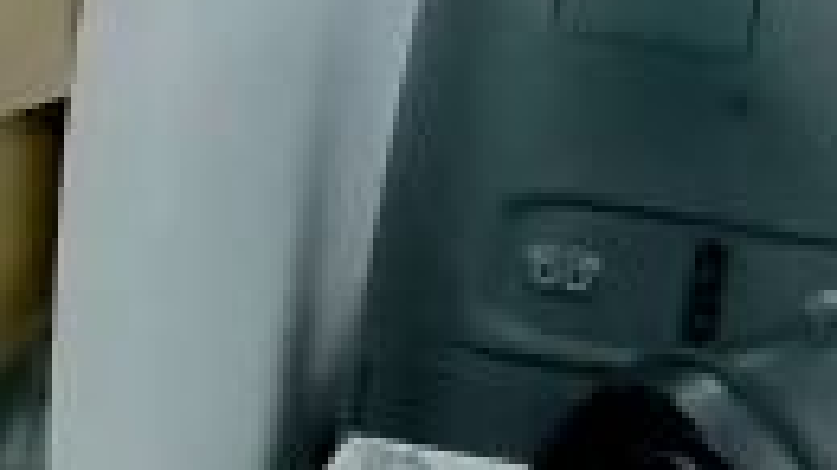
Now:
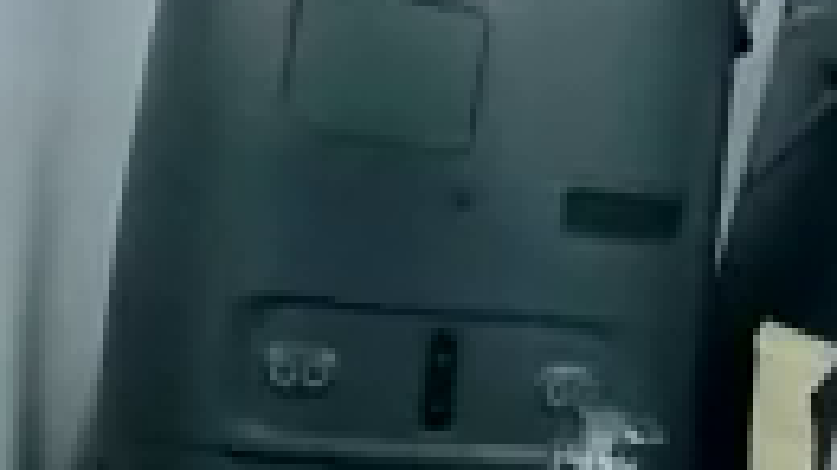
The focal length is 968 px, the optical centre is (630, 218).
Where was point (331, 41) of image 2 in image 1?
out of view
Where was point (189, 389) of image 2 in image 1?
[451, 287]
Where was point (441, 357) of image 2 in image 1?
[707, 269]
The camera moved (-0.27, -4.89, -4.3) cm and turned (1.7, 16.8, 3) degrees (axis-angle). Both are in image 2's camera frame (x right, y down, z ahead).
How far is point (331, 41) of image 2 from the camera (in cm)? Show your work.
Same point in image 1: out of view, so can't triangulate
Estimated depth ~ 76.2 cm
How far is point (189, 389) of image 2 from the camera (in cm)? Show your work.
Same point in image 1: (451, 287)
Lens distortion: too large to triangulate
Estimated depth ~ 76.5 cm
